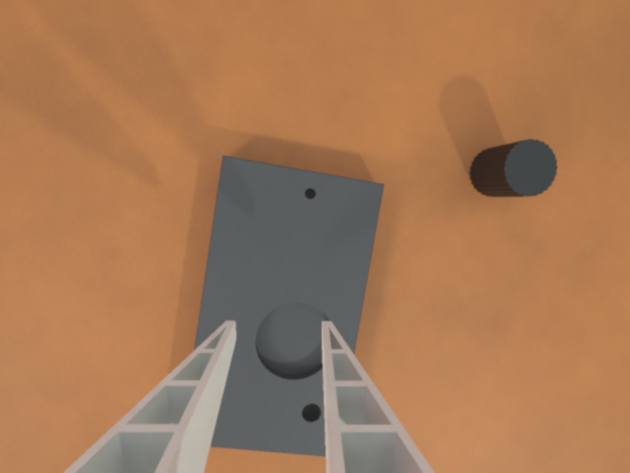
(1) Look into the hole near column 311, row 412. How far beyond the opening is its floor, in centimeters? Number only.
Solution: 0.7
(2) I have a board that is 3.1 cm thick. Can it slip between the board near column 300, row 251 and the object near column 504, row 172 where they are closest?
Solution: yep
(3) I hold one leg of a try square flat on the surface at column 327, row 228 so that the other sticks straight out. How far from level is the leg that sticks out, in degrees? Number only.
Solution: 90
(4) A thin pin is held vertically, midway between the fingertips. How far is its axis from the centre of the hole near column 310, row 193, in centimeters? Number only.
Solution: 4.9
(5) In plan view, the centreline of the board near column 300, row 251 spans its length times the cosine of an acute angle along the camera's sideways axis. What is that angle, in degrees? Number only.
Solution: 81
